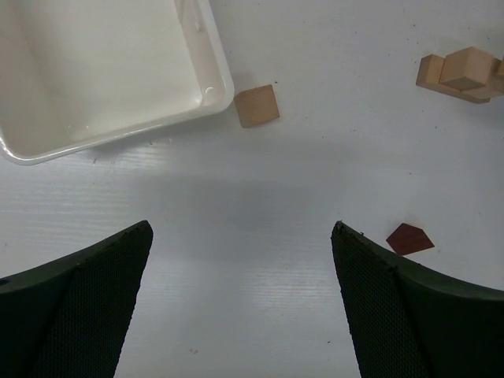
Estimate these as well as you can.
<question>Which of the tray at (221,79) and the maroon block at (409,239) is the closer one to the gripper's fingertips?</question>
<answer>tray</answer>
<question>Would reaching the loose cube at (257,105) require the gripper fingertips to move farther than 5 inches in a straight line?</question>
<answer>Yep</answer>
